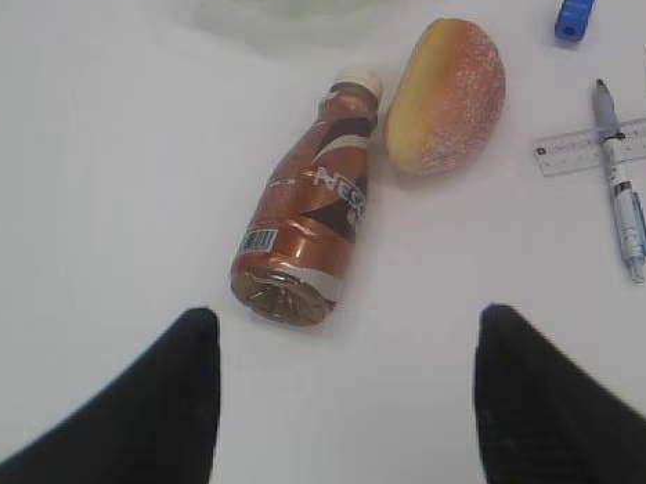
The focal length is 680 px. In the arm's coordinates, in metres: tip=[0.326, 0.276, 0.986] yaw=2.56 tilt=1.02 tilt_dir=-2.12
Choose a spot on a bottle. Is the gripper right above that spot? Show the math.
Bottle: pixel (314, 205)
Where the gripper would land: below the image
Gap right in the image: about -0.022 m
Gap up in the image: about 0.152 m
Image right, in the arm's axes = (cos(yaw), sin(yaw)) = (cos(2.56), sin(2.56)) = (-0.836, 0.549)
Image up, in the arm's axes = (-sin(yaw), cos(yaw)) = (-0.549, -0.836)
Move = gap right * image right + gap up * image up = -0.022 * (-0.836, 0.549) + 0.152 * (-0.549, -0.836) = (-0.065, -0.139) m
Goal = tip + move = (0.326, 0.276) + (-0.065, -0.139) = (0.261, 0.137) m
Length of the move = sqrt((-0.065)^2 + (-0.139)^2) = 0.153 m
Lined up (within 0.02 m)? 0.153 >= 0.02, so no
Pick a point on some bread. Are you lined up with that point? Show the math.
Bread: pixel (447, 98)
Where the gripper would land: below the image
Gap right in the image: about 0.053 m
Gap up in the image: about 0.224 m
Image right, in the arm's axes = (cos(yaw), sin(yaw)) = (cos(2.56), sin(2.56)) = (-0.836, 0.549)
Image up, in the arm's axes = (-sin(yaw), cos(yaw)) = (-0.549, -0.836)
Move = gap right * image right + gap up * image up = 0.053 * (-0.836, 0.549) + 0.224 * (-0.549, -0.836) = (-0.167, -0.158) m
Goal = tip + move = (0.326, 0.276) + (-0.167, -0.158) = (0.159, 0.118) m
Length of the move = sqrt((-0.167)^2 + (-0.158)^2) = 0.230 m
Lined up (within 0.02 m)? 0.230 >= 0.02, so no
